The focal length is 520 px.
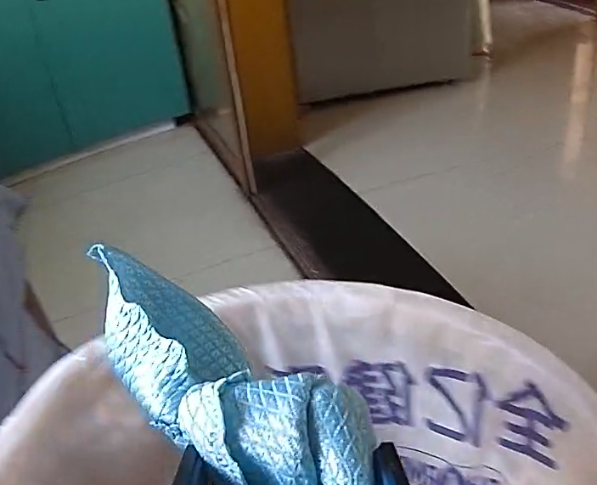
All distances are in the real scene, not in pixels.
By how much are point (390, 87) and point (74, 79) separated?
44.00 inches

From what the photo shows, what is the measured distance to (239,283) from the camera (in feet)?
3.504

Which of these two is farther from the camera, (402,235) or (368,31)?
(368,31)

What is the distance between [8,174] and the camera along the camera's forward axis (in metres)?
1.624

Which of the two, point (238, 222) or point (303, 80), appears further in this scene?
point (303, 80)

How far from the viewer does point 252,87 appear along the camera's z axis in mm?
1304

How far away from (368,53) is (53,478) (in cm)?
177.2

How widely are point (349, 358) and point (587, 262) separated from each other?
0.976 m

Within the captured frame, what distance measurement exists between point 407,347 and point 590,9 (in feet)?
15.697

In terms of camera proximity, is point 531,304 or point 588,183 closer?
point 531,304

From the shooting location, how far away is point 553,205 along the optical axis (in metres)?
1.215

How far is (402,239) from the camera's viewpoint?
3.669ft

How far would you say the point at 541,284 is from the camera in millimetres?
981

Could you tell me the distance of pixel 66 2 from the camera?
143.1 centimetres

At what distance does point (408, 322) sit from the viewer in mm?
244

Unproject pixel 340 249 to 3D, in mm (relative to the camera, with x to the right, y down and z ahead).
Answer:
(88, 14, 1106)

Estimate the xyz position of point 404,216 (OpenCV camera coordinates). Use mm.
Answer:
(247, -65, 1211)
